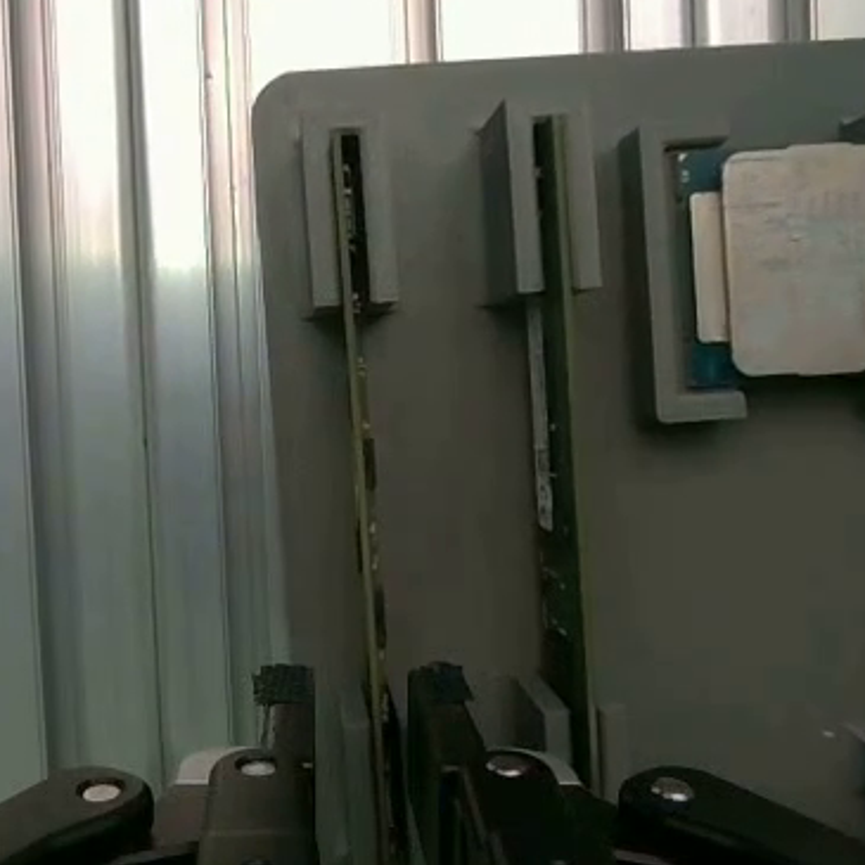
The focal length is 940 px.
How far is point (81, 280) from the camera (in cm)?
19.3
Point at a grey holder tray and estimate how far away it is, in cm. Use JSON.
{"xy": [766, 591], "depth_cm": 18.9}
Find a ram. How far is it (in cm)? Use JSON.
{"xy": [373, 475], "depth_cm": 18.0}
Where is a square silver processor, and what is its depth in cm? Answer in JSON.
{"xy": [825, 257], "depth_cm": 17.6}
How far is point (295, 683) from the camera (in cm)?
14.1
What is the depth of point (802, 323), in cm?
17.6
